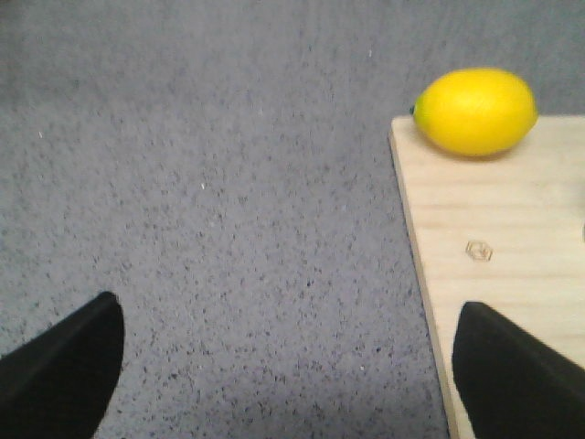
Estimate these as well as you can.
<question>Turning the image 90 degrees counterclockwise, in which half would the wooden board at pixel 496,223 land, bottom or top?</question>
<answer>Top</answer>
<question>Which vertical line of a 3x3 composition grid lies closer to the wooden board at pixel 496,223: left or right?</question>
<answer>Right</answer>
